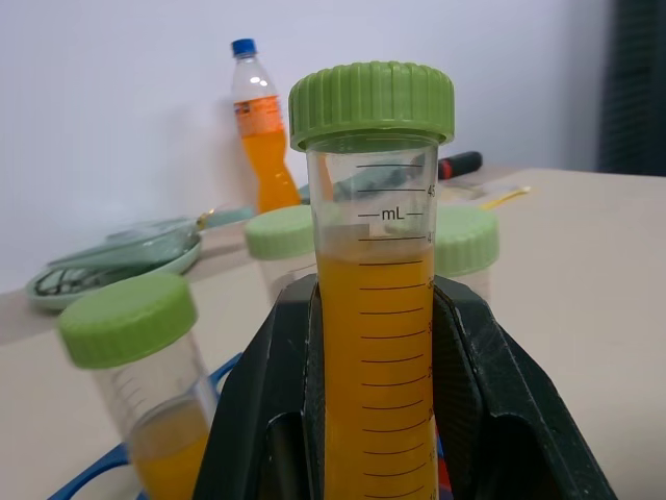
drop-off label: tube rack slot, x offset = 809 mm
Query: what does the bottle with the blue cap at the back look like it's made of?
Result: Clear plastic
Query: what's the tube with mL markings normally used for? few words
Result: Holding and measuring liquid samples
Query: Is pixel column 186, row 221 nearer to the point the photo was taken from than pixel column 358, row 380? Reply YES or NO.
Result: NO
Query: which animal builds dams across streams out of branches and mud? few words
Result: The beaver
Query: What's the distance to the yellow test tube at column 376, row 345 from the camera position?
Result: 8.3 cm
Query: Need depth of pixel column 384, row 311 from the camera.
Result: 8.1 cm
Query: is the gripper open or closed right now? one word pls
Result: Closed
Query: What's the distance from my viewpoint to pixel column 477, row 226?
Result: 13.6 cm
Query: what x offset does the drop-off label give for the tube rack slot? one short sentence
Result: The x offset for the tube rack slot is 809 mm.
